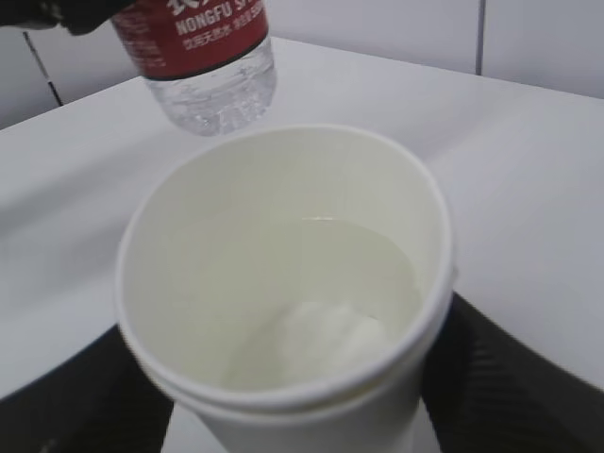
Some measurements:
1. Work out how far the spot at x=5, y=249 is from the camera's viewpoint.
37.6 cm.
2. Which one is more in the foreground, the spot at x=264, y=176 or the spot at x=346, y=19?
The spot at x=264, y=176.
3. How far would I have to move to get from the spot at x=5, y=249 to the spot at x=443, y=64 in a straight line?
44.7 cm.
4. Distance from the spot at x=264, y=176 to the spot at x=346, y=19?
50.5 cm.
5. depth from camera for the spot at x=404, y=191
11.0 cm.
